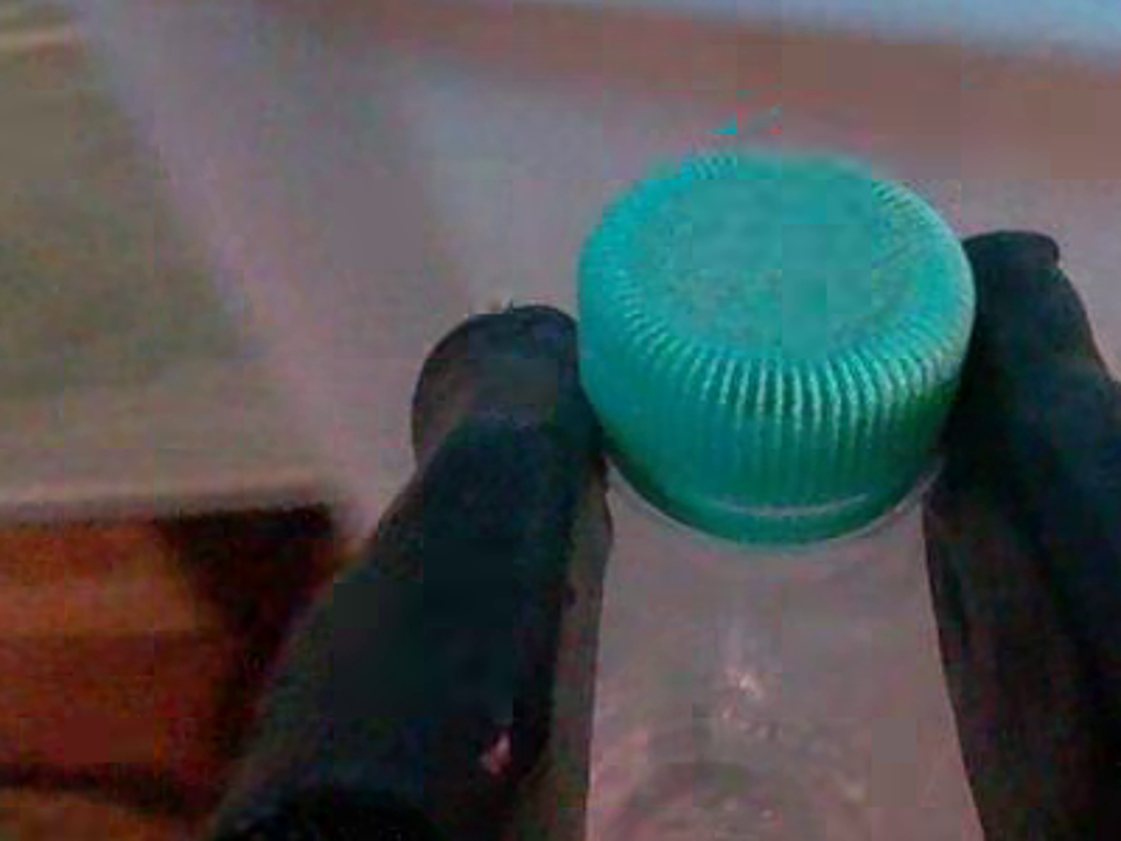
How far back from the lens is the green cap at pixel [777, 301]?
Approximately 8.1 cm.
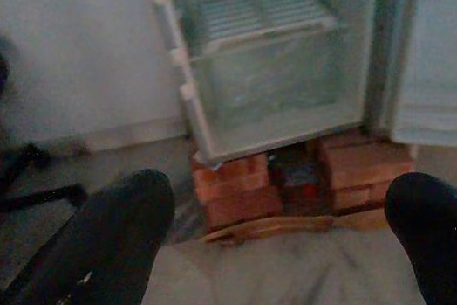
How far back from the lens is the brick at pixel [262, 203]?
Approximately 99.5 cm.
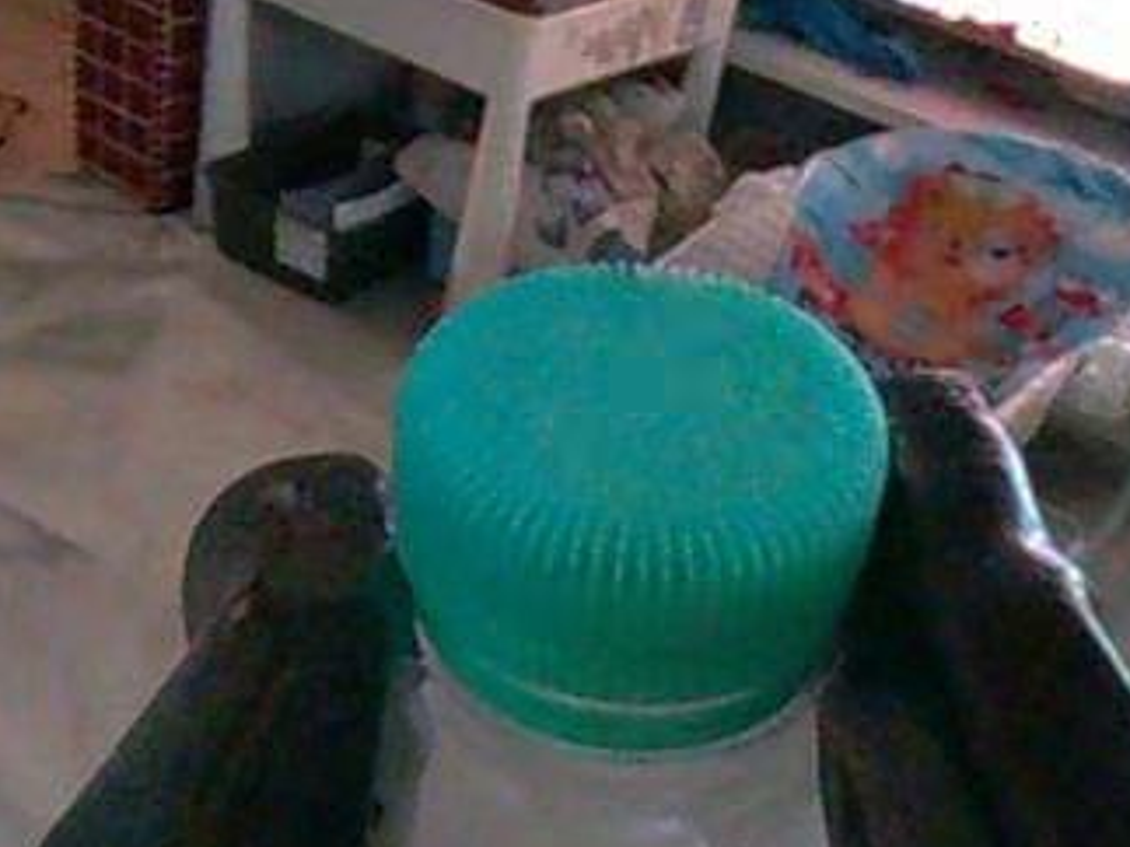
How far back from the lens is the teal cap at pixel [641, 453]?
Approximately 7.8 cm.
